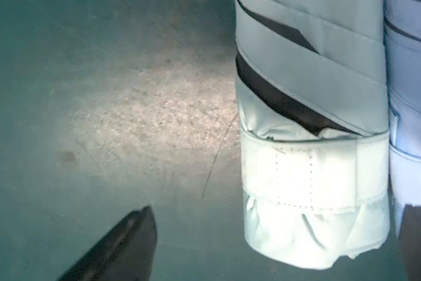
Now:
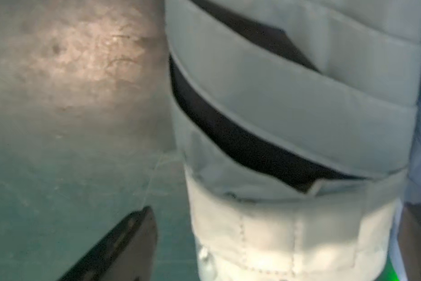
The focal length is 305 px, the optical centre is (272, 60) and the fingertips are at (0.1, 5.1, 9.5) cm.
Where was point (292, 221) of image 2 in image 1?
[309, 158]
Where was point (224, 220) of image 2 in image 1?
[265, 160]
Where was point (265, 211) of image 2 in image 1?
[291, 149]
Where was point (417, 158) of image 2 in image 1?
[393, 126]
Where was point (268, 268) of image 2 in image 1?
[294, 202]
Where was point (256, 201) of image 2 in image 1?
[285, 141]
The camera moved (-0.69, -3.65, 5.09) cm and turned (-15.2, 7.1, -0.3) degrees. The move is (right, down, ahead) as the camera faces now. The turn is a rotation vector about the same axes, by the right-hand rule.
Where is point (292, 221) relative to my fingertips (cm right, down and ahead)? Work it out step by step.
Match in image 1: (309, 158)
Lens distortion: small
With the camera's turn undone = (309, 158) rotated by (15.2, -7.1, 0.3) degrees = (270, 74)
Disparity in y = 74 - 221 = -147 px
Pixels from centre = 74 - 60 = 14 px
Depth = (focal length * move down - pixels from centre * move ahead) / disparity = (305 * (-3.65) - 14 * 5.09) / (-147) = (-1113.25 - 71.26) / (-147) = -1184.51 / (-147) = 8.1 cm
Right of the camera: about 0.5 cm
Down from the camera: about 4.0 cm
Offset = (right, down, depth) - fingertips = (0.5, 4.0, 8.1) - (0.1, 5.1, 9.5) = (0.4, -1.1, -1.4) cm
Between the fingers? maybe
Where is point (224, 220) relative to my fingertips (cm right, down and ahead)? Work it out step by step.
Match in image 1: (265, 160)
Lens distortion: small
With the camera's turn undone = (265, 160) rotated by (15.2, -7.1, 0.3) degrees = (228, 76)
Disparity in y = 76 - 220 = -144 px
Pixels from centre = 76 - 60 = 16 px
Depth = (focal length * move down - pixels from centre * move ahead) / disparity = (305 * (-3.65) - 16 * 5.09) / (-144) = (-1113.25 - 81.44) / (-144) = -1194.69 / (-144) = 8.3 cm
Right of the camera: about -1.3 cm
Down from the camera: about 4.0 cm
Offset = (right, down, depth) - fingertips = (-1.3, 4.0, 8.3) - (0.1, 5.1, 9.5) = (-1.4, -1.1, -1.2) cm
Between the fingers? maybe
